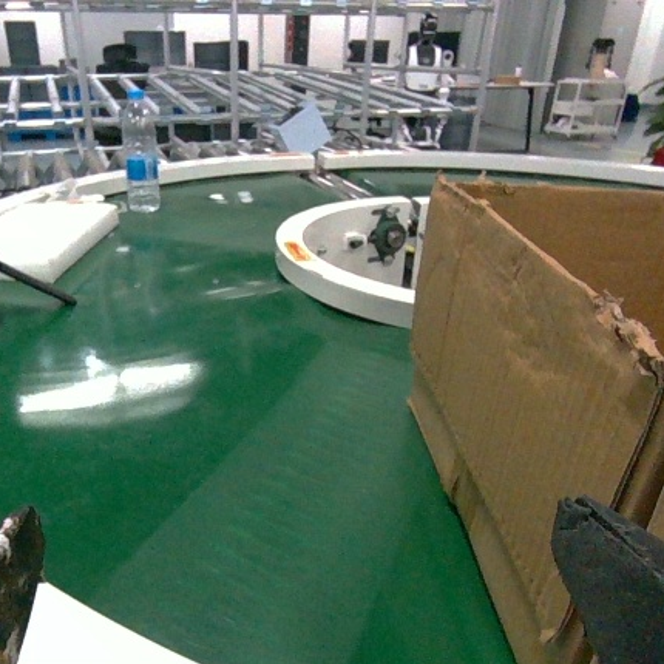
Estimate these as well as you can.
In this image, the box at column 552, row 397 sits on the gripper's right.
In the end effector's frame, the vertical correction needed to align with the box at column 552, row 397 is 0.08 m down.
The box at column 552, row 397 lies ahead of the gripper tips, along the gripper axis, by 0.16 m.
